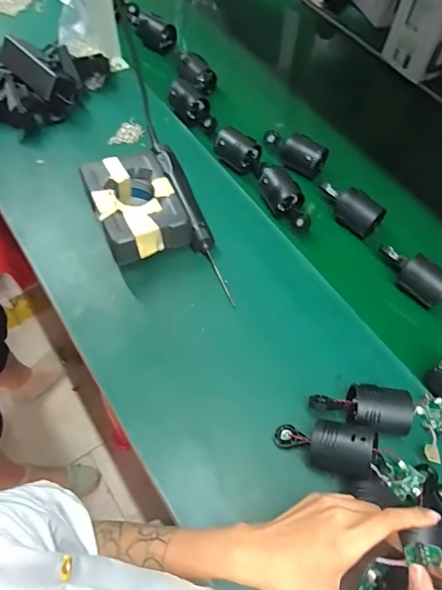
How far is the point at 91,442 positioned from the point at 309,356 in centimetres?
89.2

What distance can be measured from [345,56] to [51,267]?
1.00m

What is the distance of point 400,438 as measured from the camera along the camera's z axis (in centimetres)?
50.4

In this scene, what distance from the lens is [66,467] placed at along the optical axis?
1172 mm

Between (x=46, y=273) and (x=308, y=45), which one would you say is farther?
(x=308, y=45)

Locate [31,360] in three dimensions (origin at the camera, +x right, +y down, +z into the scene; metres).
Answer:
(-0.554, 0.194, 1.278)

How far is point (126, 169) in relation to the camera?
631 millimetres

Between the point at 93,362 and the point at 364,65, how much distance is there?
1.06 meters

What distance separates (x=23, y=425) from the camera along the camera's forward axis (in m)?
1.20

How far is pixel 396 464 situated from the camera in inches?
18.46

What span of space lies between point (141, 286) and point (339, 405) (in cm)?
31.4

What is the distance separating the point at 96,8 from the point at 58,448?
1056 millimetres

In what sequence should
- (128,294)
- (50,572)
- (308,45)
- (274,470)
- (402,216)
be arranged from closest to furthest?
(50,572) → (274,470) → (128,294) → (402,216) → (308,45)

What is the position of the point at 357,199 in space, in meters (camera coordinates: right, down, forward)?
(0.217, -0.151, 0.660)

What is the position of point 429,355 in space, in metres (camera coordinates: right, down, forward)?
(0.315, 0.092, 0.611)

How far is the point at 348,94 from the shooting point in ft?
4.00

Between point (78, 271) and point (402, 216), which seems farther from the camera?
point (402, 216)

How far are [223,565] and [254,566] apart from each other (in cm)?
2.6

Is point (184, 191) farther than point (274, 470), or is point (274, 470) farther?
point (184, 191)

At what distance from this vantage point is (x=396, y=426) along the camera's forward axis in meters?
0.46

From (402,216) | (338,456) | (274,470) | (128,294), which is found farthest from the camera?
(402,216)

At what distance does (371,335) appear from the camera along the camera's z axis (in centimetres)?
57.7

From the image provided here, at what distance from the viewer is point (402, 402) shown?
1.541 feet
